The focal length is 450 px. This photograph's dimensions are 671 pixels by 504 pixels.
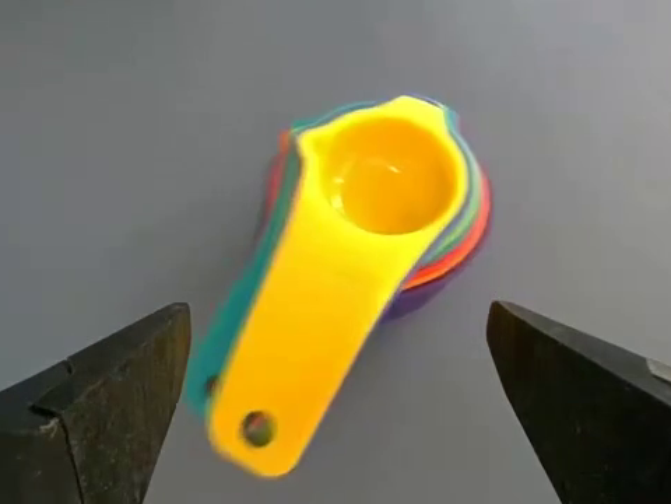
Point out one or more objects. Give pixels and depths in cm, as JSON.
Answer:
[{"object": "measuring cups", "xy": [351, 266], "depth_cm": 13.8}]

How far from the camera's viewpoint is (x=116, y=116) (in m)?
0.254

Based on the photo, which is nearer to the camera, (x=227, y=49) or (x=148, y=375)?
(x=148, y=375)

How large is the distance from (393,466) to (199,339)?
9.8 centimetres

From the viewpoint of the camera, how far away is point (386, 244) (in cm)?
14.0

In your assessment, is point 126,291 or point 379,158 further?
point 126,291

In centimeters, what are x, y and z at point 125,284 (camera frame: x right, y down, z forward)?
(-10.1, 1.6, 21.3)

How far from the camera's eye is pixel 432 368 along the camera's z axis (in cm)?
20.0

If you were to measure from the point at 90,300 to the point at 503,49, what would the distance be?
26.9cm

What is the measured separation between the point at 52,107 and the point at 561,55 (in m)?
0.300

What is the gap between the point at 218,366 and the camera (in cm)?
13.9

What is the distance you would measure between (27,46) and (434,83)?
0.833 ft

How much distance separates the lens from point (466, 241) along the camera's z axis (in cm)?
16.1

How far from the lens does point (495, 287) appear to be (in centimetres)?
21.6

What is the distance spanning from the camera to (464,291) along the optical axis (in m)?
0.214

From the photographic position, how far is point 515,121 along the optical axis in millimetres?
255

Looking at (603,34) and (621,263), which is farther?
(603,34)

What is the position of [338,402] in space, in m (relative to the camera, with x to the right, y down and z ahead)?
(0.001, 0.063, 0.193)
